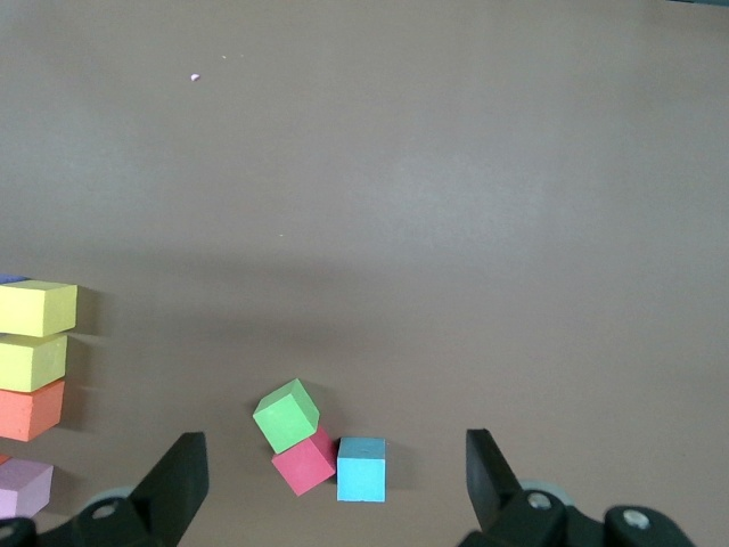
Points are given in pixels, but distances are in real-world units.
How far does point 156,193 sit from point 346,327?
0.311 m

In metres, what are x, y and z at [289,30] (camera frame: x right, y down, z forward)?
(-0.099, -0.314, 0.561)

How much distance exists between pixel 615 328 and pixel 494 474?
56.4 centimetres

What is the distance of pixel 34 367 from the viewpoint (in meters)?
0.555

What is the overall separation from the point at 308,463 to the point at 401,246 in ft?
0.997

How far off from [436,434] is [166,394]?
0.381 m

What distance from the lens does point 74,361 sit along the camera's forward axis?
61.2 centimetres

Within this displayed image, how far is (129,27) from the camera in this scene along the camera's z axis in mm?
563

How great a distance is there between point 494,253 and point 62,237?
585 mm

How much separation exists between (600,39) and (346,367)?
53.9 cm

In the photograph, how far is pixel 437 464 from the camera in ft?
2.026

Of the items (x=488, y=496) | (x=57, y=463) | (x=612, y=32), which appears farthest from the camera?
(x=57, y=463)

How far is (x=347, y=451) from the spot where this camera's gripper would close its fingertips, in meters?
0.452

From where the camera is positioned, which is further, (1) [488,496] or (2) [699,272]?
(2) [699,272]

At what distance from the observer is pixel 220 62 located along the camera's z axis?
56.6cm

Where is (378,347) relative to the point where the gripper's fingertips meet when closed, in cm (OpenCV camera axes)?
(2.6, 3.8, 43.7)

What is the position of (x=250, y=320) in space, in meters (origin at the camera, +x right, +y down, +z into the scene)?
(-0.160, 0.062, 0.600)

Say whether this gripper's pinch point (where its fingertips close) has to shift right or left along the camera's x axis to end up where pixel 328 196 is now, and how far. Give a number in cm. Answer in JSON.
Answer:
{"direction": "left", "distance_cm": 4.0}

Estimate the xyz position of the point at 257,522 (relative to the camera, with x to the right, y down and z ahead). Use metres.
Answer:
(-0.157, 0.356, 0.630)

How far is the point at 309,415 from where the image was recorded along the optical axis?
570 millimetres

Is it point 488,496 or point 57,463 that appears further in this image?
point 57,463

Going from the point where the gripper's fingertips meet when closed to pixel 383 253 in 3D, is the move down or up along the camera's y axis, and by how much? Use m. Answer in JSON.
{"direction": "up", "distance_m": 0.089}

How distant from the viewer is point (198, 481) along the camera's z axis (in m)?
0.142

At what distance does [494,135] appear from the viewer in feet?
1.871

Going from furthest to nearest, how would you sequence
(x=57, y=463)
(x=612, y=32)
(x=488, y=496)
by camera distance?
1. (x=57, y=463)
2. (x=612, y=32)
3. (x=488, y=496)

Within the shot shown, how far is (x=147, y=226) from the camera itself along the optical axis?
1.934ft
